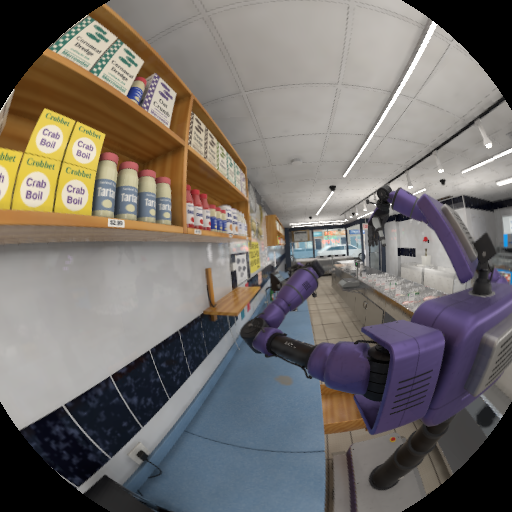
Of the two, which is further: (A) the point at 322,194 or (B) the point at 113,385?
(A) the point at 322,194

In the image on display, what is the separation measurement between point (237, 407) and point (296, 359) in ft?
1.885

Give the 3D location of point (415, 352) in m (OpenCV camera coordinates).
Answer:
(0.263, 0.159, 0.176)

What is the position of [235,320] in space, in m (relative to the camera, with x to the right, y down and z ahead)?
(-0.157, 0.494, 1.293)

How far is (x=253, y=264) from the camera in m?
2.108

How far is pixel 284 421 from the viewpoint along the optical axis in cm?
56.3

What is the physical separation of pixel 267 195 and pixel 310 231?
20.869ft

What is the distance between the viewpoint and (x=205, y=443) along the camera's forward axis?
0.429 m

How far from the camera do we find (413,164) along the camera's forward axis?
4.399 feet

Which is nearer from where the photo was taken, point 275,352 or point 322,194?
point 275,352

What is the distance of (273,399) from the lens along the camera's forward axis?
0.727 m

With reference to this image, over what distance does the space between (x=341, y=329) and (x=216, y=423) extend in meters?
2.804

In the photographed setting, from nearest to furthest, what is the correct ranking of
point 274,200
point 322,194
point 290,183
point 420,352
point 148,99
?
point 420,352, point 148,99, point 290,183, point 322,194, point 274,200

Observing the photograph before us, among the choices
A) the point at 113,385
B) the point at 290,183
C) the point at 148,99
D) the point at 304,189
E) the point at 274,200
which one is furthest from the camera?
the point at 274,200

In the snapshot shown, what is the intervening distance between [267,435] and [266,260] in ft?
8.744

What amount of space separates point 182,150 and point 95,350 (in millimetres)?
649

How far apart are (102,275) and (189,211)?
1.093 ft

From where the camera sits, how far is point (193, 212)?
21.38 inches

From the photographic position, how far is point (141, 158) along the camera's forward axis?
46.3 cm

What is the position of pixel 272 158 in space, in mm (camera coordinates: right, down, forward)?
(170, -1002, 1631)

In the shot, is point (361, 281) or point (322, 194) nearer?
point (361, 281)

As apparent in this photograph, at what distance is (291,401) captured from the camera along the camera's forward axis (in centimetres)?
69.5

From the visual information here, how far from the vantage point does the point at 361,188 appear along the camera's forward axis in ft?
8.359
